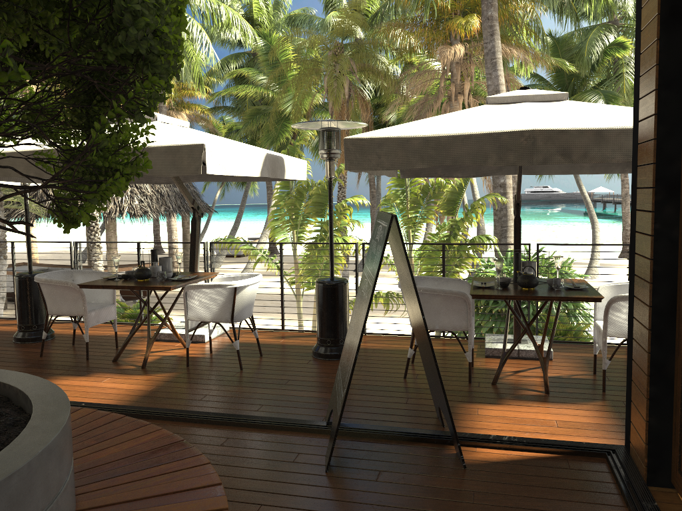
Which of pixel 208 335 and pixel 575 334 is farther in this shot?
pixel 575 334

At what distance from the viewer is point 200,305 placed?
5138 mm

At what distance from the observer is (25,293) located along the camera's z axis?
243 inches

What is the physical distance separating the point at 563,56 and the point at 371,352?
2887cm

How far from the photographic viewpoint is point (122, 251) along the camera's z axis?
4028 cm

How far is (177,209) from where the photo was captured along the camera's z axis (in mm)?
18162

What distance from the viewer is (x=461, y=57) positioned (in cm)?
1878

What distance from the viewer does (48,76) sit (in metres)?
1.48

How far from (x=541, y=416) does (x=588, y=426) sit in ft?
1.00

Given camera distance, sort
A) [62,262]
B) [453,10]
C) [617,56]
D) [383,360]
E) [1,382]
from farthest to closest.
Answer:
1. [62,262]
2. [617,56]
3. [453,10]
4. [383,360]
5. [1,382]

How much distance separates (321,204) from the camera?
10.9 meters

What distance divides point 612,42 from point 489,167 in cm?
2659

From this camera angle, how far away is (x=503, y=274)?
482 cm

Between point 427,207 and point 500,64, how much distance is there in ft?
10.2

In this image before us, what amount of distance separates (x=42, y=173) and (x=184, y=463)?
3.10 metres

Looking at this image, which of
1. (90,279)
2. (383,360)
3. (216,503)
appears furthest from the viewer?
(90,279)

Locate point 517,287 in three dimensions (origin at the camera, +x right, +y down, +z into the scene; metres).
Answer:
(1.39, 0.34, 4.65)

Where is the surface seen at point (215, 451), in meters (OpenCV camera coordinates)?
(-0.74, 1.23, 3.49)

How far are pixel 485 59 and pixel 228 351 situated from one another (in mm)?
8510

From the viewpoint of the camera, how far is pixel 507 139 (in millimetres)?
3605

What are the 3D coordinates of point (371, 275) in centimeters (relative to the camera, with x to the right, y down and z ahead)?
(17, 18, 333)

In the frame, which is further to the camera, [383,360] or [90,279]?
[90,279]

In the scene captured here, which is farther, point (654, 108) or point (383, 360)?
point (383, 360)
